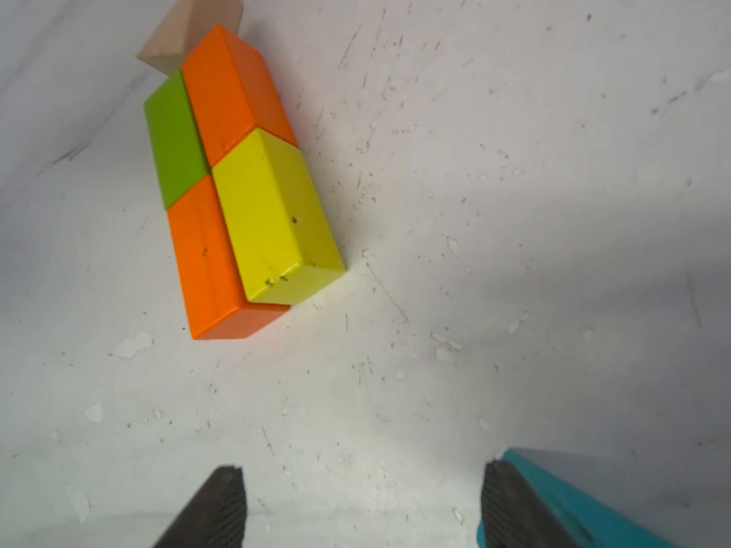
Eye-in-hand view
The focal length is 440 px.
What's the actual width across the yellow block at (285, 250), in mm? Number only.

38

